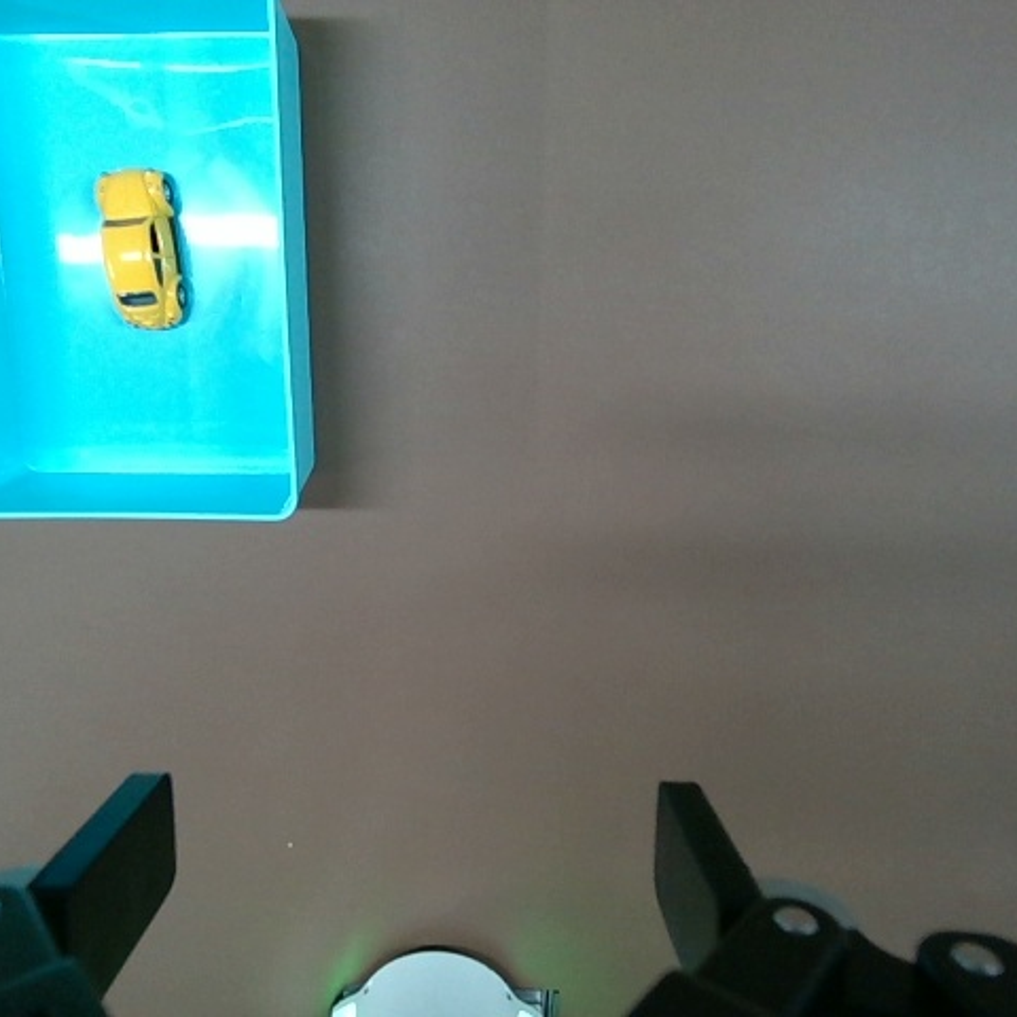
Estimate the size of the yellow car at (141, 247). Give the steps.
Real size ≈ 10.2 cm
Opposite edges: (130, 171), (153, 326)
Size in pixels = √((153 − 130)² + (326 − 171)²) = 157 px
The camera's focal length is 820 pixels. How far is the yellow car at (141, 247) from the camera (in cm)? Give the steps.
Depth = focal length × real size / size in pixels = 820 × 10.2 / 157 = 53.3 cm
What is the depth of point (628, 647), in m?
0.645
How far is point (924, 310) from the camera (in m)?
0.578
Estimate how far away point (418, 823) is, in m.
0.688
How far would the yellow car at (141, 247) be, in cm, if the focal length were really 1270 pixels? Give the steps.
Depth = focal length × real size / size in pixels = 1270 × 10.2 / 157 = 82.5 cm
